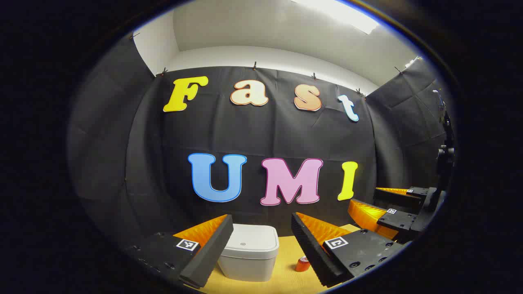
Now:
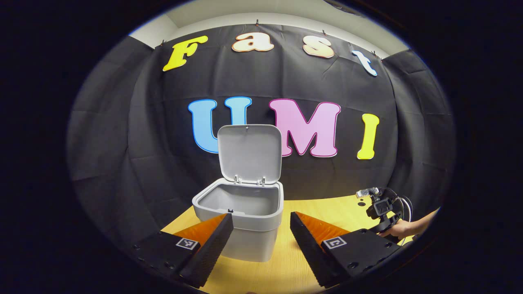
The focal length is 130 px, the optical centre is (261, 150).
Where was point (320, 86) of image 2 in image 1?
[306, 144]
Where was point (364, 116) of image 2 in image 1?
[344, 164]
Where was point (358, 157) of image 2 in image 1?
[339, 198]
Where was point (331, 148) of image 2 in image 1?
[314, 195]
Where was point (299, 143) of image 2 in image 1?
[286, 195]
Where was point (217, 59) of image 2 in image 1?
[216, 109]
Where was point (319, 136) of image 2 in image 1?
[303, 187]
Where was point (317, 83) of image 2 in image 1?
[303, 141]
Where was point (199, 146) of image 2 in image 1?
[197, 194]
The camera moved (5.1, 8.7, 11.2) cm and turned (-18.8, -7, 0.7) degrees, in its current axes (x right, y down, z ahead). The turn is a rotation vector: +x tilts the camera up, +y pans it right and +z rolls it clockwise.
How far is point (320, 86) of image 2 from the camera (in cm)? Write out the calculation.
In image 1: (306, 144)
Lens distortion: too large to triangulate
Depth by eye ≈ 53.1 cm
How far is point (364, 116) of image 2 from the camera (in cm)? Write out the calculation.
In image 1: (344, 164)
Lens distortion: too large to triangulate
Depth by eye ≈ 53.8 cm
